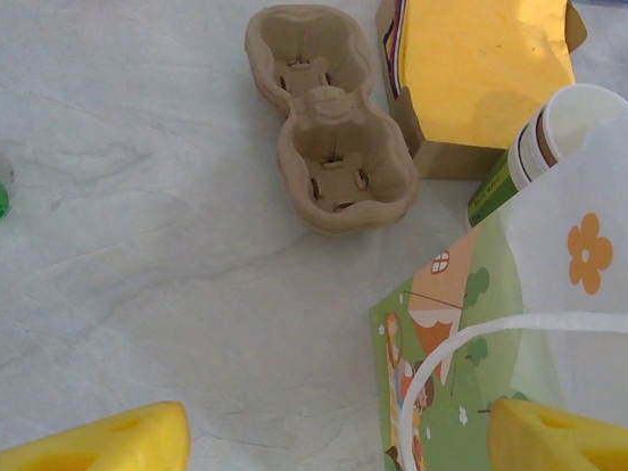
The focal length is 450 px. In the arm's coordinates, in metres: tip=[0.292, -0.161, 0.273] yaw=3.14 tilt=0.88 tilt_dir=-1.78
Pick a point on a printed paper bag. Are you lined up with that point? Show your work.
Printed paper bag: pixel (569, 246)
Going straight down, the gripper lands at: (252, 441)
Gap right in the image ≈ 0.088 m
Gap up in the image ≈ 0.059 m
Image right, in the arm's axes = (cos(yaw), sin(yaw)) = (cos(3.14), sin(3.14)) = (-1.000, 0.002)
Image up, in the arm's axes = (-sin(yaw), cos(yaw)) = (-0.002, -1.000)
Move = gap right × image right + gap up × image up = 0.088 × (-1.000, 0.002) + 0.059 × (-0.002, -1.000) = (-0.088, -0.059) m
Target = tip + move = (0.292, -0.161) + (-0.088, -0.059) = (0.204, -0.220) m
Distance to move = √((-0.088)² + (-0.059)²) = 0.106 m
Lined up (within 0.02 m)? 0.106 ≥ 0.02, so no
